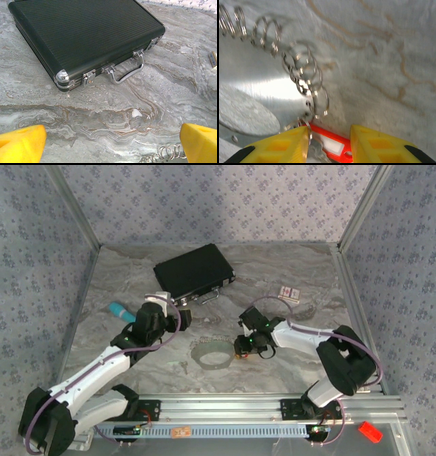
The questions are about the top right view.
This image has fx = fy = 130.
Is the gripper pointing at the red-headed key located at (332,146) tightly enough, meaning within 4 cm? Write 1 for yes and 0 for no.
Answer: 1
